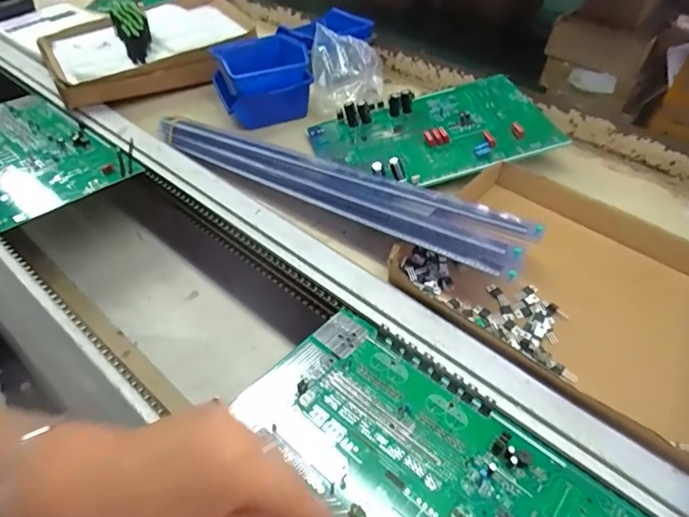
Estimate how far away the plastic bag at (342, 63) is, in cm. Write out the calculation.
Endpoints: (323, 25), (323, 114)
Physical size ≈ 13.5 cm
Size in pixels = 114 - 25 = 89 px
Focal length ≈ 470 px
Depth = focal length * physical size / size in pixels = 470 * 13.5 / 89 = 71.3 cm
